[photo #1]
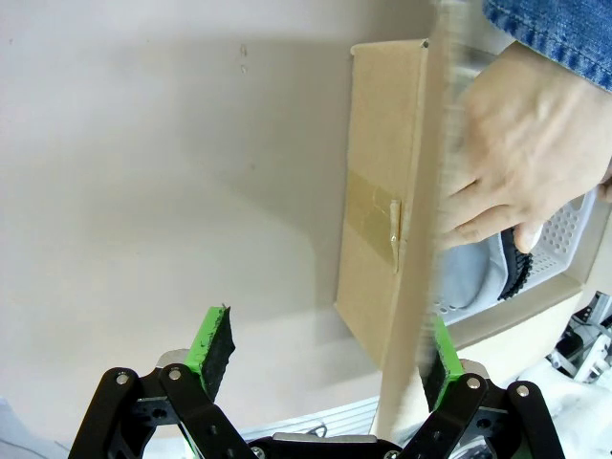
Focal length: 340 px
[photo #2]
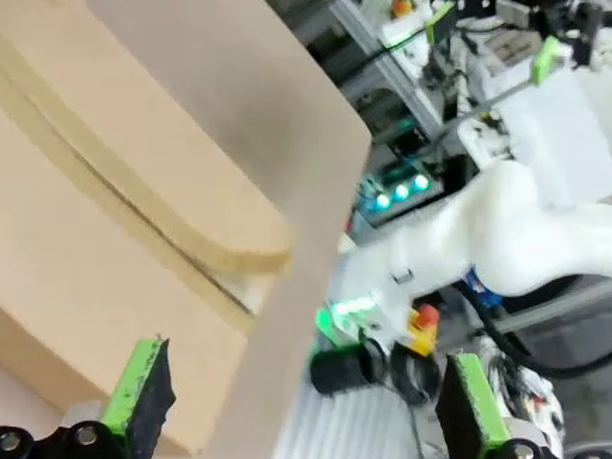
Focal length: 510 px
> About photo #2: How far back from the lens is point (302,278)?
62.4 cm.
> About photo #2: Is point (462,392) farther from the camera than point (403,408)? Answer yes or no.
No.
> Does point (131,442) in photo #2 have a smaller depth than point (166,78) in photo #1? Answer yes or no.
Yes.
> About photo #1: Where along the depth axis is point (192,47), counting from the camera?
19.0 cm.
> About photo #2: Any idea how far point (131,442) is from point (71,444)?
1.4 cm.
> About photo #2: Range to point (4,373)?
31.7 cm.
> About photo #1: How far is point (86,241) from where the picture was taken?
20.6 cm.
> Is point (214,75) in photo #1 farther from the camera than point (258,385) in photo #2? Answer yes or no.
No.
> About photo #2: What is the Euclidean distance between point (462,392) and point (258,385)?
40.3 cm.
